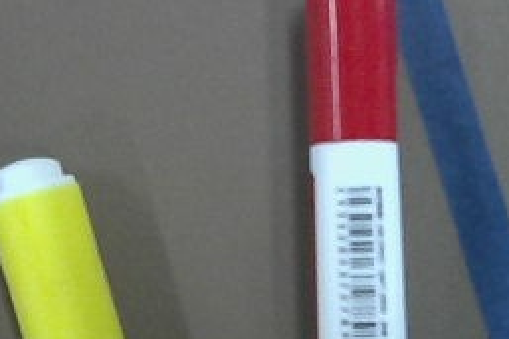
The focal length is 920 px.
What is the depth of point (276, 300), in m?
0.182
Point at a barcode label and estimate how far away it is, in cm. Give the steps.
Position in the image: (361, 205)
Opposite edges: (358, 186), (364, 337)
Span in the image = sqrt((364 - 358)^2 + (337 - 186)^2) = 151 px
Physical span: about 2.5 cm
Depth = focal length * physical span / span in the image = 920 * 2.5 / 151 = 15.2 cm
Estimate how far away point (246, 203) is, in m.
0.185
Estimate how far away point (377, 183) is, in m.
0.157
